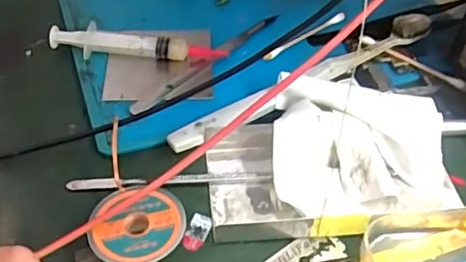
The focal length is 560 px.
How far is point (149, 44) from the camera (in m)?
0.353
